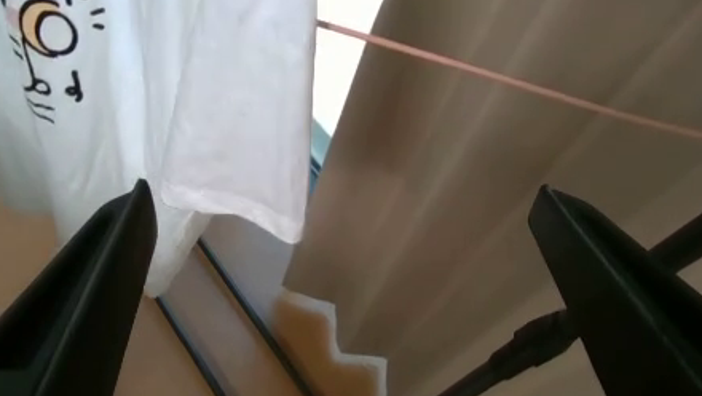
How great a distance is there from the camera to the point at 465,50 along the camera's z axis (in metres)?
0.630

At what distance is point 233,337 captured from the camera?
3.804 ft

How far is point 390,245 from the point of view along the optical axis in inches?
34.65

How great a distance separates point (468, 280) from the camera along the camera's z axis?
2.796ft

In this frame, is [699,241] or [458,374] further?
[458,374]

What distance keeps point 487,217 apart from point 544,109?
20.4 cm

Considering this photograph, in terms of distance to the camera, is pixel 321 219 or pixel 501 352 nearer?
pixel 501 352

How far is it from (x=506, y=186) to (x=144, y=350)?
2.767 feet

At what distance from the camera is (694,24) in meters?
0.464

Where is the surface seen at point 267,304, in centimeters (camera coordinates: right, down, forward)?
(-20.5, 25.8, 123.1)

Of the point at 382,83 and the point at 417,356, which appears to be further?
the point at 417,356

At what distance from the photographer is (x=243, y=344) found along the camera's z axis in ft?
3.800

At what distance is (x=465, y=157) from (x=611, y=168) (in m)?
0.170

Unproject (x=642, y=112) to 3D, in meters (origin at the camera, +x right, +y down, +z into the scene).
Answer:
(0.278, -0.081, 0.523)

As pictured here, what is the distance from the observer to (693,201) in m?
0.481

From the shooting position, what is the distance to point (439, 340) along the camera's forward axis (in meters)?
0.944

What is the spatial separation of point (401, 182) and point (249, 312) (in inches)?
22.94

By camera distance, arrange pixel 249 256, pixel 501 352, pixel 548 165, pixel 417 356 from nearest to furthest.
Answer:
pixel 501 352
pixel 548 165
pixel 417 356
pixel 249 256

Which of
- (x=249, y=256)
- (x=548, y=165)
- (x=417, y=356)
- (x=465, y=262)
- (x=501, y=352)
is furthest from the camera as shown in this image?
(x=249, y=256)

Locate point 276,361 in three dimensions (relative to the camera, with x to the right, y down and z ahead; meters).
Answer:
(-0.171, 0.376, 1.156)

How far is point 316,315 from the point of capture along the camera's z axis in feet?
4.096

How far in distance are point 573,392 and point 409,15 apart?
57.2 cm

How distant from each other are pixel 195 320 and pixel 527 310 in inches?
30.10
